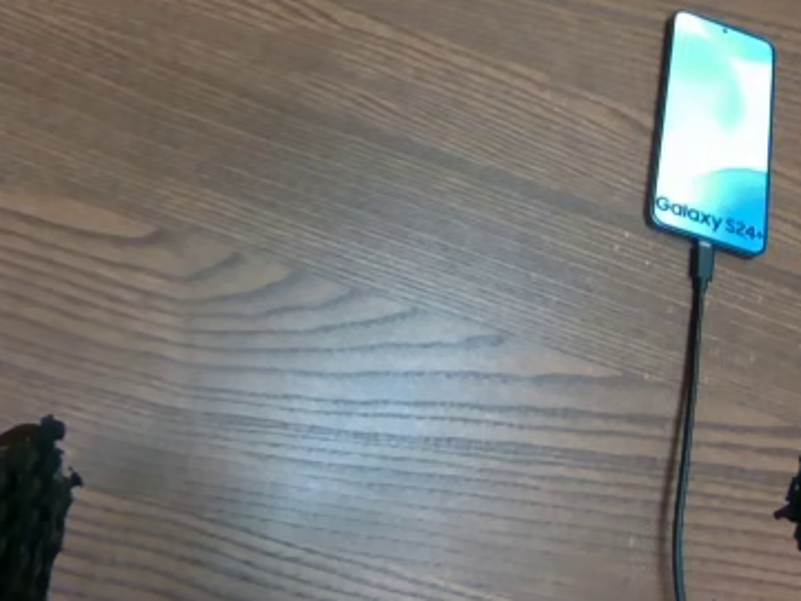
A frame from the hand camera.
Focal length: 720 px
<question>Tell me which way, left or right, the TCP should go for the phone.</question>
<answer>right</answer>
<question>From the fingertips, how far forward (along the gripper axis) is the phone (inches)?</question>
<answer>13.1 in</answer>
